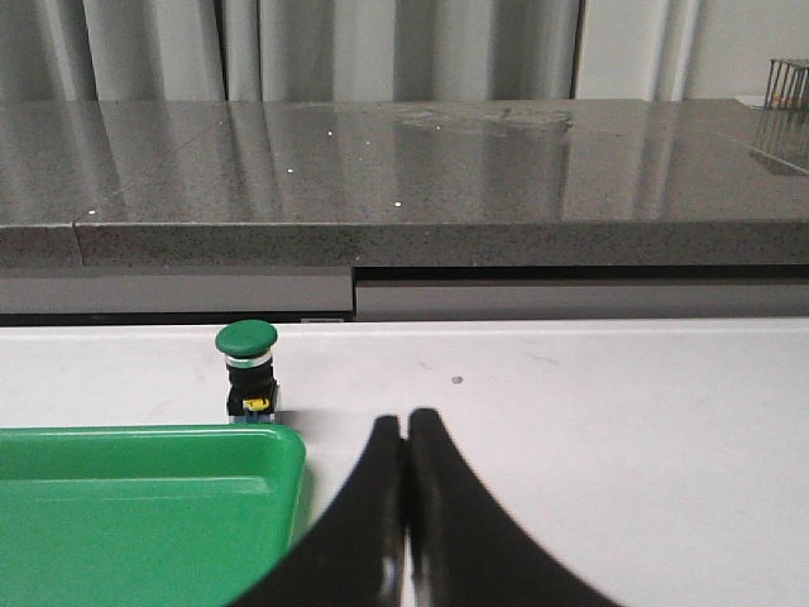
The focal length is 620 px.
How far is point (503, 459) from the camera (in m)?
0.41
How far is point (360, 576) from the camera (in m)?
0.07
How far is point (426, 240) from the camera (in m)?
0.53
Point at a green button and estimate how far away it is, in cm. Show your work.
Position in the image: (245, 338)
Edge pixels: (216, 338), (276, 338)
Apparent span = 276 − 216 = 60 px
Real span ≈ 3.7 cm
Depth = focal length × real span / apparent span = 620 × 3.7 / 60 = 38.2 cm
